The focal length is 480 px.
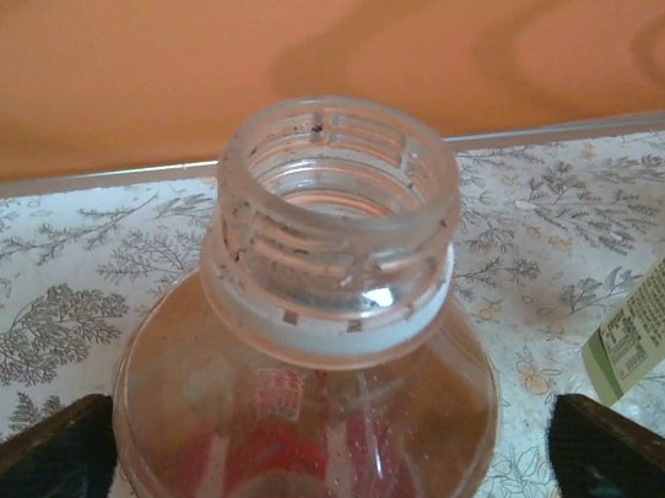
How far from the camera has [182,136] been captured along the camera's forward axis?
0.36 m

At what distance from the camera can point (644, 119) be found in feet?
1.57

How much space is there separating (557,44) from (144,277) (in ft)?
1.25

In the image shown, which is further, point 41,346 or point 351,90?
point 351,90

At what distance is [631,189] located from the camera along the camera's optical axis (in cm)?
37.8

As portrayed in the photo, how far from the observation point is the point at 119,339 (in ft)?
0.78

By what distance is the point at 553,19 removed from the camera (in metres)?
0.39

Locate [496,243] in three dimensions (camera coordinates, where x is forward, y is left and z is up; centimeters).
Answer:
(31.7, -10.8, 0.4)

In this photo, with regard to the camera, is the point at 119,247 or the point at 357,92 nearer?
the point at 119,247

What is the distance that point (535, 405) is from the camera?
0.24 meters

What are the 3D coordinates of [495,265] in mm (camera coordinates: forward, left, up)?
(302, -102, -10)

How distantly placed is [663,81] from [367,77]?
1.059ft

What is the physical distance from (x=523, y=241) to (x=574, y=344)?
0.267 ft

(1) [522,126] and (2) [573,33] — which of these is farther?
(1) [522,126]

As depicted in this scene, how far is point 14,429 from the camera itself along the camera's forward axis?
201 millimetres

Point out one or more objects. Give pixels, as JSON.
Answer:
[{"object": "amber bottle", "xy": [312, 364]}]

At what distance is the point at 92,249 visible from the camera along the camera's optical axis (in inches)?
10.95

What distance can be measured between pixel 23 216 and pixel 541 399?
315 millimetres
